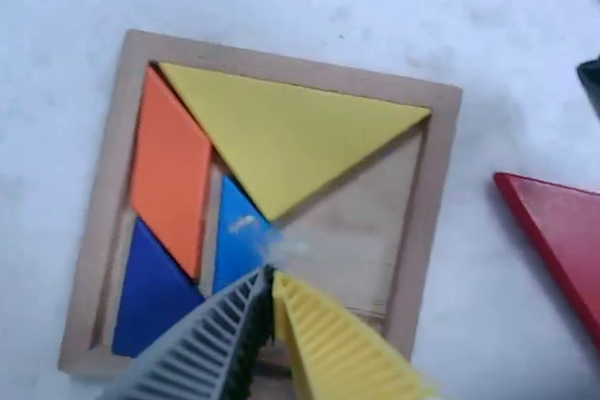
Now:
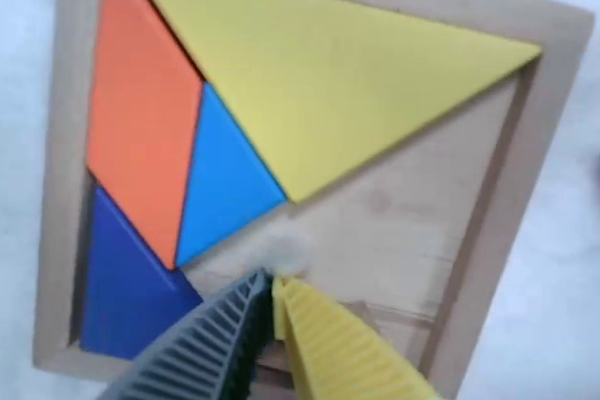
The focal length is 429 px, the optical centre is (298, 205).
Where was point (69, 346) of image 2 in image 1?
[88, 351]
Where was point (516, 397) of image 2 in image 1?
[462, 386]
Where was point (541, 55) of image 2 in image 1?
[430, 115]
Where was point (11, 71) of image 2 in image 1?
[68, 139]
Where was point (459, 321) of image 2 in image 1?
[402, 311]
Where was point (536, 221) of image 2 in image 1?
[451, 234]
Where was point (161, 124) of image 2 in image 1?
[176, 168]
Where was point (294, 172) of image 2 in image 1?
[270, 198]
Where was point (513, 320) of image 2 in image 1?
[448, 315]
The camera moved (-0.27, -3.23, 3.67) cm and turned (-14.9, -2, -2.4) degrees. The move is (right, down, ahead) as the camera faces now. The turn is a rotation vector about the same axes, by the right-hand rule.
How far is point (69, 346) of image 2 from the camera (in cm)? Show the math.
In image 1: (88, 351)
Lens distortion: small
Without the rotation = (88, 351) rotated by (14.9, 2, 2.4) degrees = (113, 225)
Parallax in y = 225 - 346 = -121 px
Pixels from centre = 225 - 205 = 20 px
Depth = (focal length * move down - pixels from centre * move ahead) / parallax = (429 * (-3.23) - 20 * 3.67) / (-121) = (-1385.67 - 73.4) / (-121) = -1459.07 / (-121) = 12.1 cm
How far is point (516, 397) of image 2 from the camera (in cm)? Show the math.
In image 1: (462, 386)
Lens distortion: small
Without the rotation = (462, 386) rotated by (14.9, 2, 2.4) degrees = (462, 273)
Parallax in y = 273 - 397 = -124 px
Pixels from centre = 273 - 205 = 68 px
Depth = (focal length * move down - pixels from centre * move ahead) / parallax = (429 * (-3.23) - 68 * 3.67) / (-124) = (-1385.67 - 249.56) / (-124) = -1635.23 / (-124) = 13.2 cm
